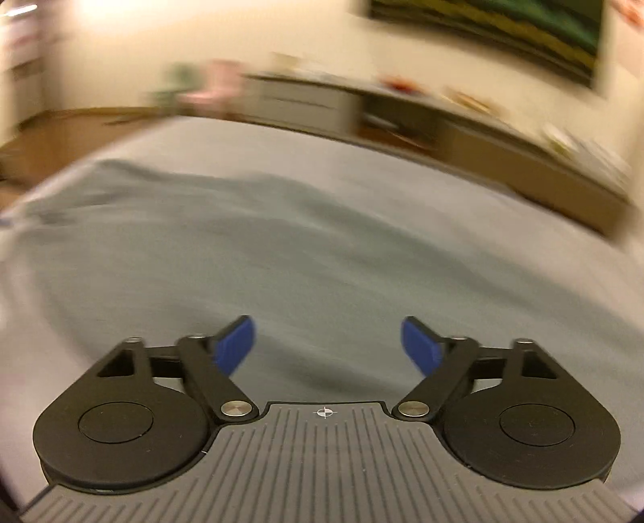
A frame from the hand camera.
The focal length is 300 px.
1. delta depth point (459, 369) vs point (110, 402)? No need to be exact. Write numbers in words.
Two centimetres.
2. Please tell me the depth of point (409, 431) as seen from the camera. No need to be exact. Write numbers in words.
Five centimetres.
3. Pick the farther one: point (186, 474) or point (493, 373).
Point (493, 373).
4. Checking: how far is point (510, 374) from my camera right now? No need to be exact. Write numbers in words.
Seven centimetres.
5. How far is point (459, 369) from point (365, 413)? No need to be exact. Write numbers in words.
Three centimetres.
